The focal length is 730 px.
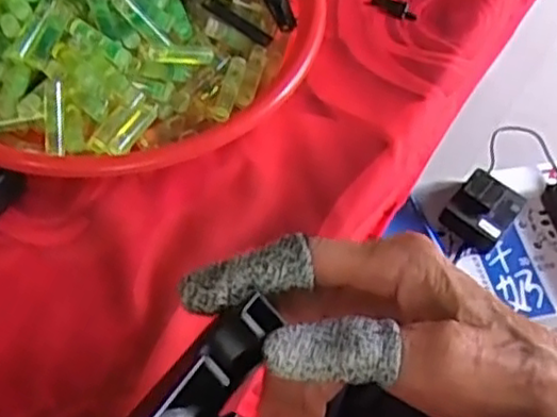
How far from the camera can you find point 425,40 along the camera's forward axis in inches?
17.76

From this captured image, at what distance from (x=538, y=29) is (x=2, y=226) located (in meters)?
0.92

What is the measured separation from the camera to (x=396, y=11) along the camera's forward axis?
18.39 inches

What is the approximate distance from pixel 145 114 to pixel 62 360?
0.14 m

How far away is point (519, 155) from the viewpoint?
97.6 centimetres

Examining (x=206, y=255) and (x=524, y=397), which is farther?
(x=206, y=255)

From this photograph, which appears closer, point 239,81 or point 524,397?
point 524,397

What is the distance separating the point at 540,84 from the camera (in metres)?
1.19

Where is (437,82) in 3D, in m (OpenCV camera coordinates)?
(0.095, -0.076, 0.439)

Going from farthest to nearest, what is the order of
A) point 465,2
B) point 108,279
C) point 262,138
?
point 465,2
point 262,138
point 108,279

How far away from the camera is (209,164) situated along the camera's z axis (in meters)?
0.39

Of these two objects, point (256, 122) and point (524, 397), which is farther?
point (256, 122)

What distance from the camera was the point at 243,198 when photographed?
385 mm

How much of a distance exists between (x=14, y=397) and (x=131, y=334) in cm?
5.7

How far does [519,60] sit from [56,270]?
3.075 ft

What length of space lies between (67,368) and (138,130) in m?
0.13

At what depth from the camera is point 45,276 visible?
359 millimetres

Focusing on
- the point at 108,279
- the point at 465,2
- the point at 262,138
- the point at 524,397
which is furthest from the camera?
the point at 465,2

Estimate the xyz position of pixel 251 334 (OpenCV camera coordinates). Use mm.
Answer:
(-10, 45, 263)

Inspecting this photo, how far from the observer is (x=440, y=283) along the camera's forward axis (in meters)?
0.27

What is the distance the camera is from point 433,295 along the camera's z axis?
0.27 m

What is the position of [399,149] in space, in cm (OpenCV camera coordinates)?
(6.9, -3.3, 41.3)

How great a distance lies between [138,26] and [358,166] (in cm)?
14.3
